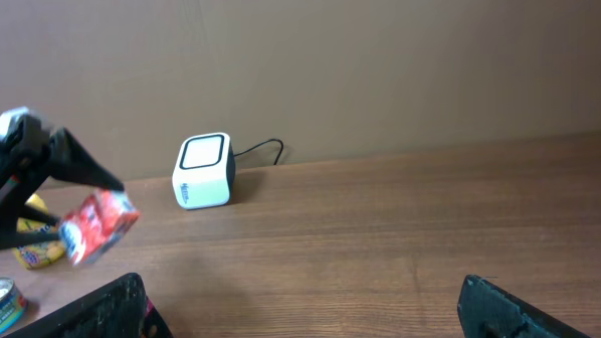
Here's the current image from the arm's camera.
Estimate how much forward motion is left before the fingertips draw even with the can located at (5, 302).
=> 7.4 inches
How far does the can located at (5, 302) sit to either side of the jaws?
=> left by 12.8 inches
